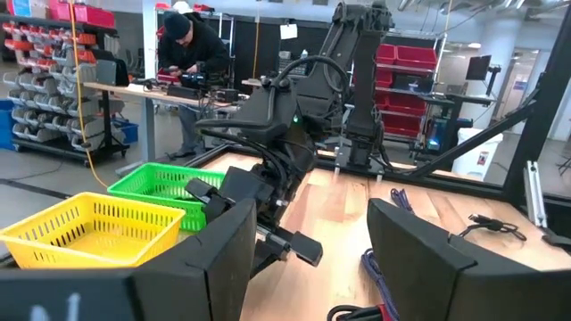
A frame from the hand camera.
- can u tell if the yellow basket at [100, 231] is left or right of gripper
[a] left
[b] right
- a
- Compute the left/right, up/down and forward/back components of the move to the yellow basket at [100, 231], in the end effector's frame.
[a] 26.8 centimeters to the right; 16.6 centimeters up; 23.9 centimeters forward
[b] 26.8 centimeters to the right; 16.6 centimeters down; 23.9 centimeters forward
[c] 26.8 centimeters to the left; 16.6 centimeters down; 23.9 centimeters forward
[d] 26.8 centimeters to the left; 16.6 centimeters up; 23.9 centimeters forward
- c
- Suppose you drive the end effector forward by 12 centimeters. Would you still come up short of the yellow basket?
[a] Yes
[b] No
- a
